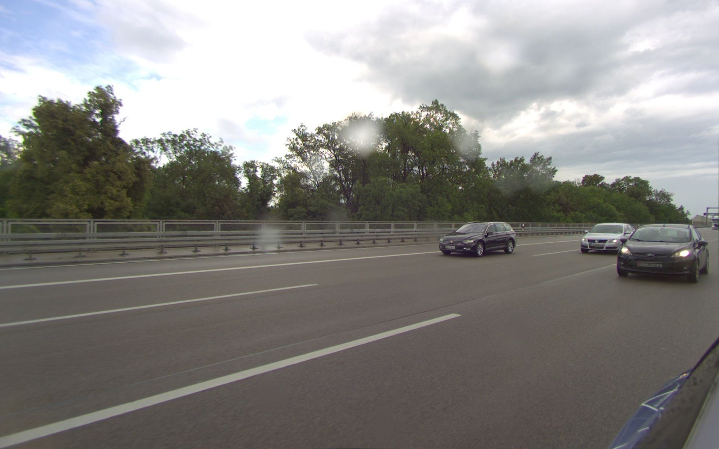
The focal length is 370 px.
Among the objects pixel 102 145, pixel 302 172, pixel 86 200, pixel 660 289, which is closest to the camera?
pixel 660 289

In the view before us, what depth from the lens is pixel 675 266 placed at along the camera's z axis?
9.30 meters

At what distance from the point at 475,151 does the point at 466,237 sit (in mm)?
31817

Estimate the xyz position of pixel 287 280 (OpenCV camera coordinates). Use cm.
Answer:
(-162, 140, 902)

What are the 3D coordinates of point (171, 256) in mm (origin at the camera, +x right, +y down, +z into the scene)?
(-7092, 1359, 14416)

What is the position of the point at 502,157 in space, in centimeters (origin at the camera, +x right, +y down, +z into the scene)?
(2041, -832, 5142)

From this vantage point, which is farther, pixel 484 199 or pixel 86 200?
pixel 484 199

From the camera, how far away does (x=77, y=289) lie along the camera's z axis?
758cm

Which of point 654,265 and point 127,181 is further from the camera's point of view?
point 127,181

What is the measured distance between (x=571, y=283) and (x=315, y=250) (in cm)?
1159

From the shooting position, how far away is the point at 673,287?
8.32 m

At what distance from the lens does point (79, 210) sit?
27.8 metres

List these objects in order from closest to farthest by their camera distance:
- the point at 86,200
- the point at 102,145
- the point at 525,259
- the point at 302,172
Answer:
1. the point at 525,259
2. the point at 86,200
3. the point at 102,145
4. the point at 302,172

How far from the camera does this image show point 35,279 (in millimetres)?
8757

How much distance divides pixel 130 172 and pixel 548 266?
106 feet

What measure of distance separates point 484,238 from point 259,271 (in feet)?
32.8

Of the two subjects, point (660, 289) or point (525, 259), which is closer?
point (660, 289)

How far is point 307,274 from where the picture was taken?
32.9 feet

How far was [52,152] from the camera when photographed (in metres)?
29.2

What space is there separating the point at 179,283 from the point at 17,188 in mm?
41301

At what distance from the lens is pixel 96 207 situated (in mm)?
33671

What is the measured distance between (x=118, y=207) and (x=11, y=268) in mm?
22217

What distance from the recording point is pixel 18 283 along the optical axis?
8.27 metres
